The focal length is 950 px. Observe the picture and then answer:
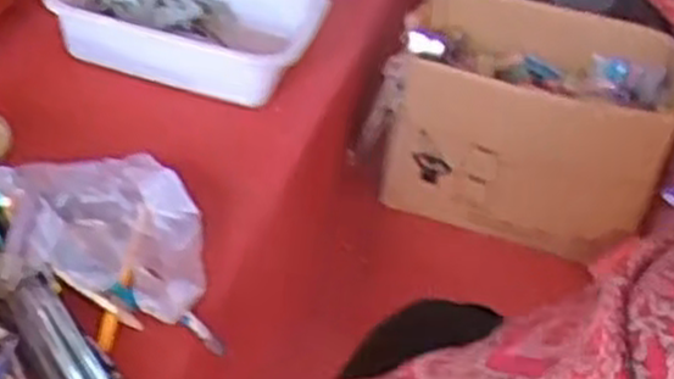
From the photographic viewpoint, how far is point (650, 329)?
0.22 m

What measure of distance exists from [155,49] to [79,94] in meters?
0.11

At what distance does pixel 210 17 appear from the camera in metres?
1.09

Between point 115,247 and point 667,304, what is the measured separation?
611 millimetres

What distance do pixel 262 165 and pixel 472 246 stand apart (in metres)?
0.31

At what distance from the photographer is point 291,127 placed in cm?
105.0

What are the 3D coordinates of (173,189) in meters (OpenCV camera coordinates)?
(-0.148, 0.000, 0.848)

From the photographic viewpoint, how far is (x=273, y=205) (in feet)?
3.49

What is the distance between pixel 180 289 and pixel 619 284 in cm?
55.5

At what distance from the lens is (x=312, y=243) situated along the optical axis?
110.3 cm

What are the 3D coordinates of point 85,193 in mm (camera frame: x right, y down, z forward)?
(-221, 4, 815)

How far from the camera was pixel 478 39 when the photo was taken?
1.26 metres

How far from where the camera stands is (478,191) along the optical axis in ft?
3.88

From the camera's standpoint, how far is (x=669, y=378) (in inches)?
8.49

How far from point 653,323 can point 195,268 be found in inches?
23.29

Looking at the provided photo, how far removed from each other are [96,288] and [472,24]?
2.281 feet

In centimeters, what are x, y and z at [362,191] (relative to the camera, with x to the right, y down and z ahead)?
(2.8, 0.2, 118.6)

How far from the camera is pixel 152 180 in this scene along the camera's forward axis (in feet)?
2.75
